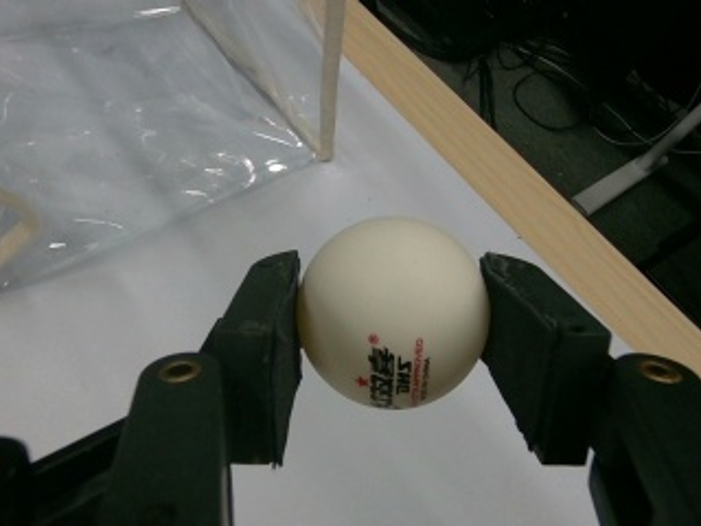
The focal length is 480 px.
What's the range from the camera to the point at (553,136) (centimeters)?
Answer:
148.4
At which pixel can you see the white ball, and how far away, in centimeters?
Answer:
(393,314), 8.0 cm
